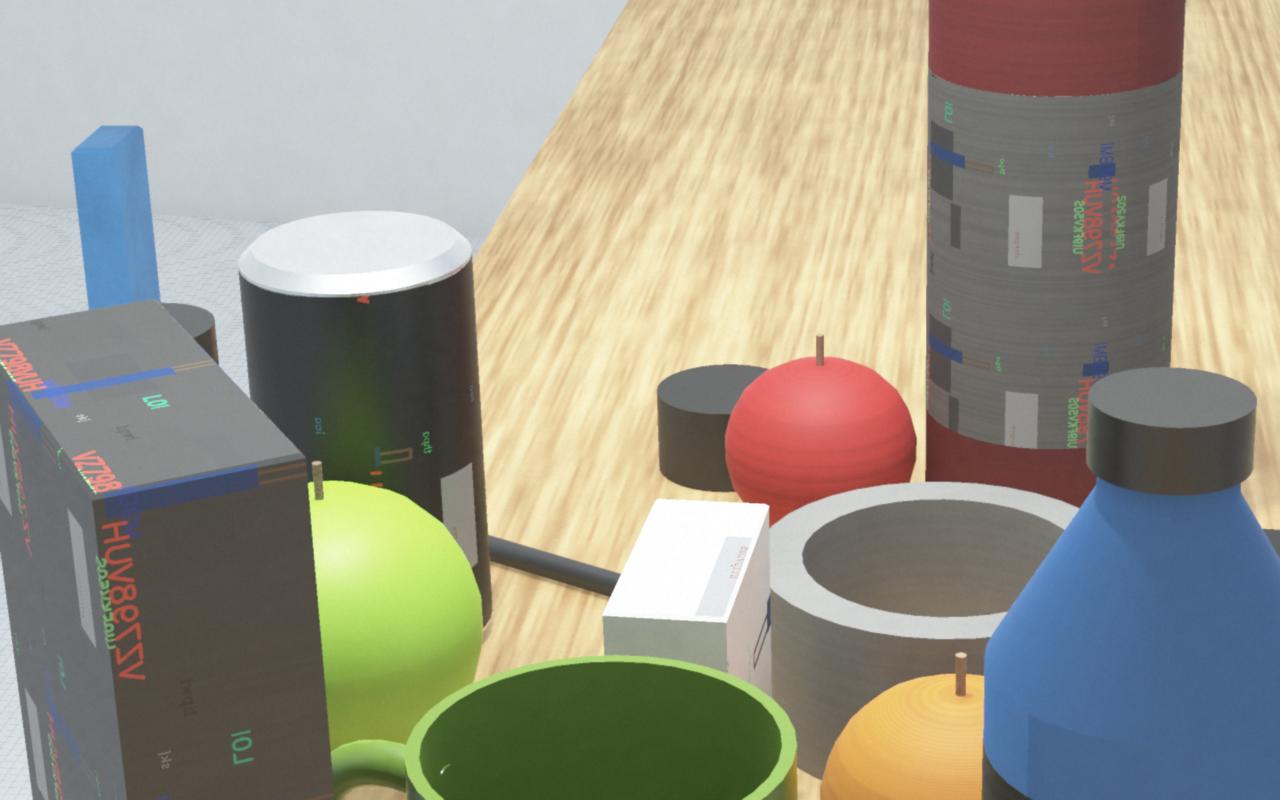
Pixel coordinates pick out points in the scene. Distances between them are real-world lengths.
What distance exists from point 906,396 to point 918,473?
0.071m

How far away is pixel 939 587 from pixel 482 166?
265.0cm

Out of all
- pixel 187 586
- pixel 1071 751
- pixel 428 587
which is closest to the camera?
pixel 187 586

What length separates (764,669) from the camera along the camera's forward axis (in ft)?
2.247

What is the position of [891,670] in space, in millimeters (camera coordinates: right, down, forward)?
(64, 69, 690)

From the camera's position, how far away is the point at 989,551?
0.767 m

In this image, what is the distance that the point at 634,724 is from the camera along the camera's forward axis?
0.595 meters

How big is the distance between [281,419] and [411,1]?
8.646 feet

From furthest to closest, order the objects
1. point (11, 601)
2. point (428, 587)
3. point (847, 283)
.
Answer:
point (847, 283) > point (428, 587) > point (11, 601)

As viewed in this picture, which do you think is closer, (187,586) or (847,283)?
(187,586)

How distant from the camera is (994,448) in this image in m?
0.824

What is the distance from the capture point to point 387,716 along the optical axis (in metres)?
0.694

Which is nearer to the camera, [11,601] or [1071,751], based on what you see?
[1071,751]

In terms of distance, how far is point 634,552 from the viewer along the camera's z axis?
2.151 feet

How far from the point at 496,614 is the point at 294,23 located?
266.9 cm

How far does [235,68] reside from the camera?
135.78 inches

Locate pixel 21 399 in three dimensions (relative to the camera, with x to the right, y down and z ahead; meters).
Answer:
(-0.110, 0.000, 0.477)

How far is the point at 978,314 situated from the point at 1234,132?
504 mm

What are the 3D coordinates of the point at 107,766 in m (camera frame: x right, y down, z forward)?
(-0.092, 0.063, 0.465)

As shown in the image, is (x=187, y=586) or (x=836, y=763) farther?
(x=836, y=763)

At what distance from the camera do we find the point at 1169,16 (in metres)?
0.783

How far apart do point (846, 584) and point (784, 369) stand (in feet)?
0.338

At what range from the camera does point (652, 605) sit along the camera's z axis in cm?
62.8
